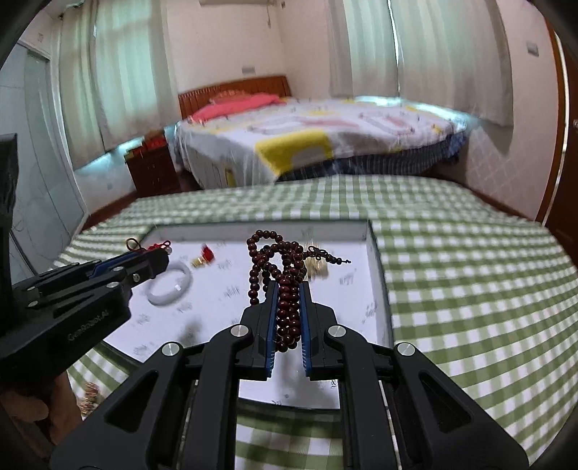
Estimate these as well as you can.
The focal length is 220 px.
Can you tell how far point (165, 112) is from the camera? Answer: approx. 180.0 centimetres
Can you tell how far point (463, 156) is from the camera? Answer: approx. 112.4 centimetres
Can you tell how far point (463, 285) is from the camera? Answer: approx. 18.9 centimetres
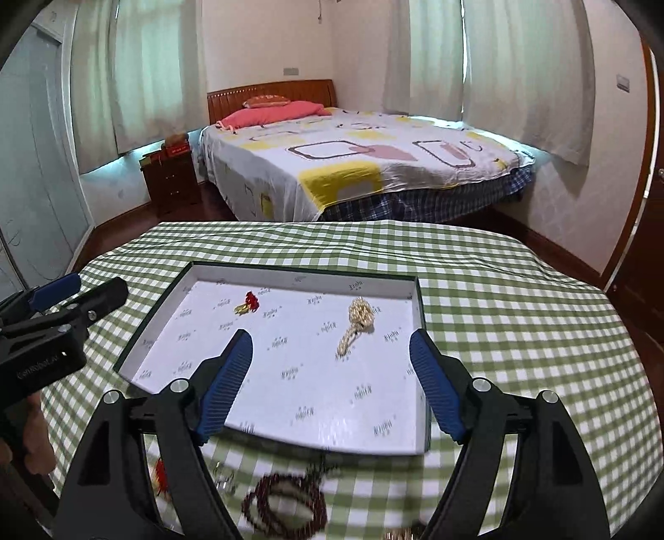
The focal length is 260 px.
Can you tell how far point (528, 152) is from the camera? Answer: approx. 108.8 centimetres
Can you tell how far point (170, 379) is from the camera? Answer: approx. 23.4 centimetres
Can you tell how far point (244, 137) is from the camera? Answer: approx. 119.7 centimetres
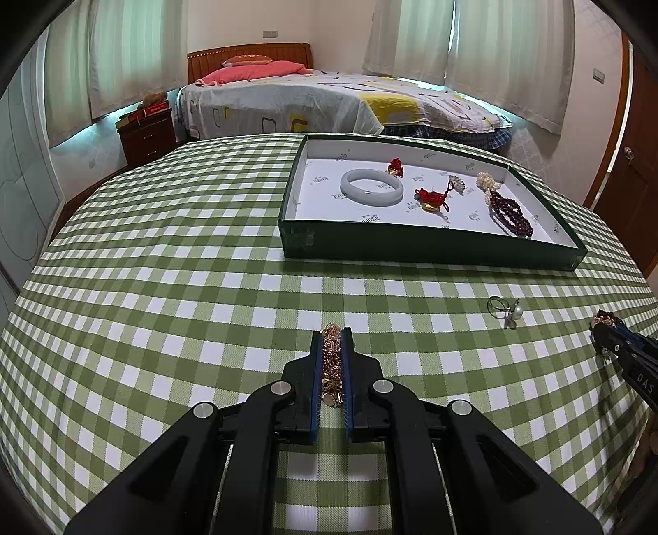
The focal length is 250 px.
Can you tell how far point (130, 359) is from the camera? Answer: approx. 12.0 centimetres
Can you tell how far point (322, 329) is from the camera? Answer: approx. 14.9 centimetres
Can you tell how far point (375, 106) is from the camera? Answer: approx. 49.6 centimetres
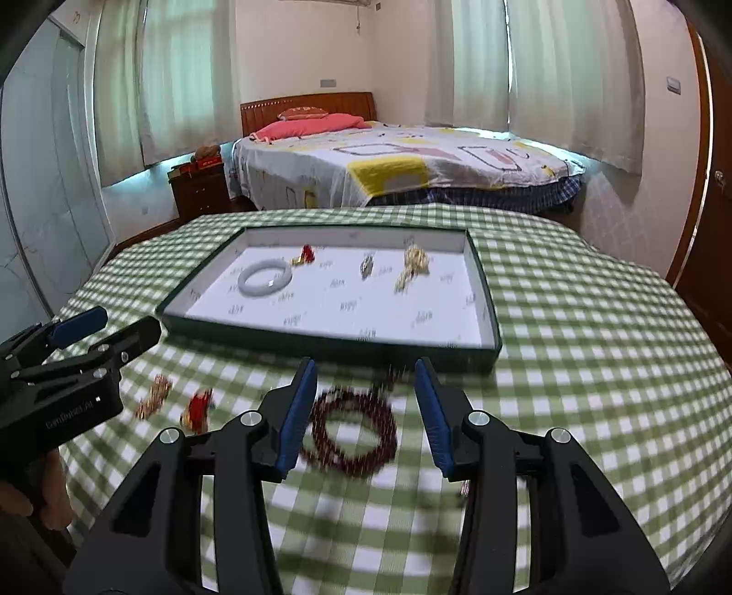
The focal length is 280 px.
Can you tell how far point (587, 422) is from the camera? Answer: approx. 15.4 centimetres
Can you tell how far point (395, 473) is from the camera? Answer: approx. 15.1 centimetres
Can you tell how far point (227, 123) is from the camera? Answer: approx. 183.4 centimetres
